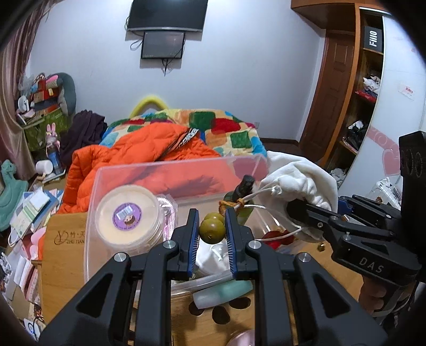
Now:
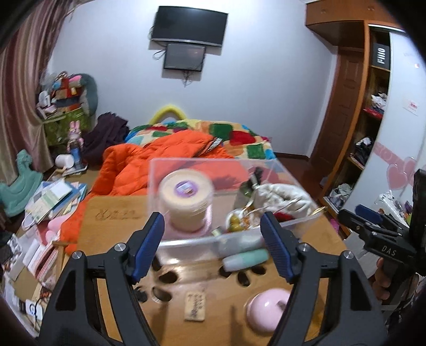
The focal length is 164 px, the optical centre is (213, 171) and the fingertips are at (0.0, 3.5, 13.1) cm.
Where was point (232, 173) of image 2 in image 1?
[208, 173]
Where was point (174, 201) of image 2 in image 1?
[110, 236]
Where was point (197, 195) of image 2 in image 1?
[140, 226]
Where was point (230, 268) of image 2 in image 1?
[203, 305]
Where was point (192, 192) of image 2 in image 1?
[133, 221]
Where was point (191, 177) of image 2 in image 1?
[134, 197]
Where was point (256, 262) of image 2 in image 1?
[236, 295]
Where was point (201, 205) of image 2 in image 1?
[145, 242]
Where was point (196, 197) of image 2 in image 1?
[138, 229]
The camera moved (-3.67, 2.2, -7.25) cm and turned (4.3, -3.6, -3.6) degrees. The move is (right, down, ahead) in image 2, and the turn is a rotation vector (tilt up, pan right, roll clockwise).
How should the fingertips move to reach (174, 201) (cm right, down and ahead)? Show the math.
Same point in image 1: (110, 236)
Lens distortion: too large to triangulate
Depth ≈ 18.1 cm
Right of the camera = (x - centre x) × depth / focal length = (174 - 213) × 18.1 / 164 = -4.3 cm
Down from the camera = (y - centre y) × depth / focal length = (201 - 171) × 18.1 / 164 = 3.3 cm
Offset = (right, down, depth) - fingertips = (-4.3, 3.3, 18.1) - (0.0, 3.5, 13.1) = (-4.3, -0.2, 5.0) cm
Is that point where the fingertips would close? no
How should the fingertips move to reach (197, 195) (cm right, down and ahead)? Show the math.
Same point in image 1: (140, 226)
Lens distortion: too large to triangulate
Depth ≈ 19.3 cm
Right of the camera = (x - centre x) × depth / focal length = (197 - 213) × 19.3 / 164 = -1.9 cm
Down from the camera = (y - centre y) × depth / focal length = (195 - 171) × 19.3 / 164 = 2.8 cm
Offset = (right, down, depth) - fingertips = (-1.9, 2.8, 19.3) - (0.0, 3.5, 13.1) = (-1.9, -0.7, 6.2) cm
Is that point where the fingertips would close? no
